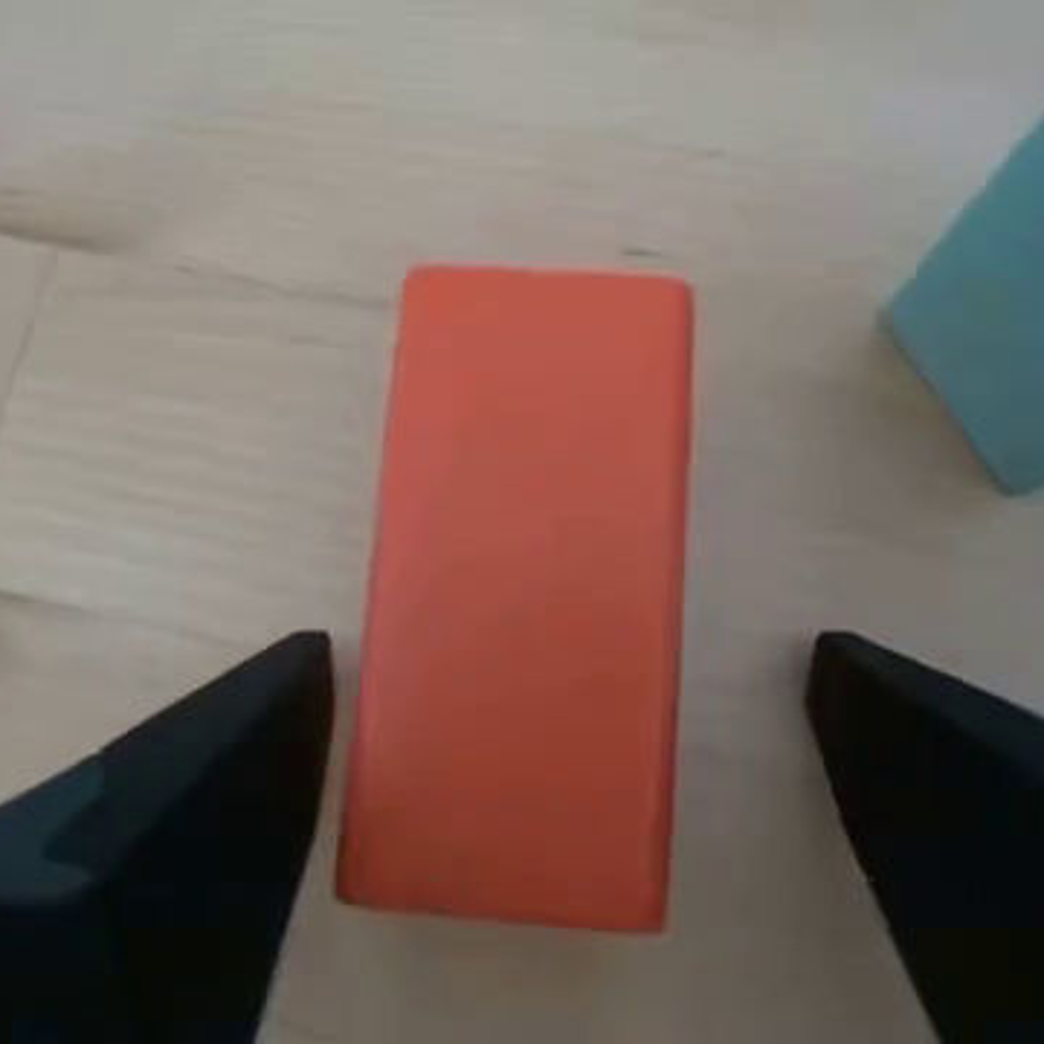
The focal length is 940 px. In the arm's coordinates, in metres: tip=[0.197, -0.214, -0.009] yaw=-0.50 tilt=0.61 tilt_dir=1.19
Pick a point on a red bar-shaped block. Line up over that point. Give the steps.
Red bar-shaped block: at (514, 581)
Going straight down, the gripper lands at: (586, 673)
Gap right in the image ≈ -0.007 m
Gap up in the image ≈ 0.007 m
Image right, in the arm's axes = (cos(yaw), sin(yaw)) = (cos(-0.50), sin(-0.50)) = (0.878, -0.479)
Image up, in the arm's axes = (-sin(yaw), cos(yaw)) = (0.479, 0.878)
Move = gap right × image right + gap up × image up = -0.007 × (0.878, -0.479) + 0.007 × (0.479, 0.878) = (-0.003, 0.009) m
Goal = tip + move = (0.197, -0.214) + (-0.003, 0.009) = (0.194, -0.205) m
Length of the move = √((-0.003)² + 0.009²) = 0.009 m
Already lined up (within 0.02 m)? 0.009 < 0.02, so yes
